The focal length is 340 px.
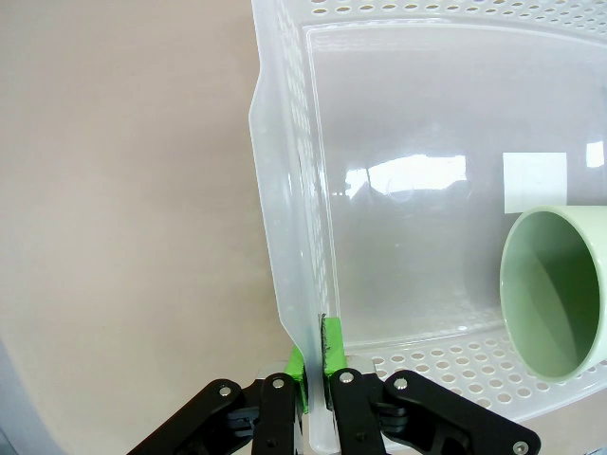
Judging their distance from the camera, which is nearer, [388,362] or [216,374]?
[388,362]

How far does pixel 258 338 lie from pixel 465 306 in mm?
138

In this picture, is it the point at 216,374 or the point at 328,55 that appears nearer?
the point at 328,55

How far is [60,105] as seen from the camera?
7.92 inches

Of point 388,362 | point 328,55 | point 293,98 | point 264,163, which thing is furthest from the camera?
point 388,362

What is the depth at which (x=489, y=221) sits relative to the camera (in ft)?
0.608

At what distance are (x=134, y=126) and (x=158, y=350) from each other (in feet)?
0.540

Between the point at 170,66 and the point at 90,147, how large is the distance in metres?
0.082

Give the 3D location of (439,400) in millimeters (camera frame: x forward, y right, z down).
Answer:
(88, 40, 50)

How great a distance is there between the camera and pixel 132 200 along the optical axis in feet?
0.692

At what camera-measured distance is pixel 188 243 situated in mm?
213

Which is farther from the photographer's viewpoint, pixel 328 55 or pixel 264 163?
pixel 328 55

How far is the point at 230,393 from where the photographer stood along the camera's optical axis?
0.317 ft

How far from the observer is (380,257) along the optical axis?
199 millimetres

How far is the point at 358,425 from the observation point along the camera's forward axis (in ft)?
0.269

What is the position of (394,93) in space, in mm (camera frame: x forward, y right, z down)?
(176, 50, -77)

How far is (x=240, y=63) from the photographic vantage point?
7.16 inches

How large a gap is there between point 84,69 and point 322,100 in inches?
6.86

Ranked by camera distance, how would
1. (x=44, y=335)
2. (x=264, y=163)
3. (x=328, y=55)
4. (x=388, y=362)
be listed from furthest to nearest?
(x=44, y=335), (x=388, y=362), (x=328, y=55), (x=264, y=163)

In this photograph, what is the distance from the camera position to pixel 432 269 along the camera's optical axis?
19.7cm

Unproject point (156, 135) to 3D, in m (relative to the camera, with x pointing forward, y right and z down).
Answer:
(0.198, -0.093, -0.062)

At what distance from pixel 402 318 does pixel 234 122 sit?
157 mm

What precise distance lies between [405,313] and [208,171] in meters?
0.150
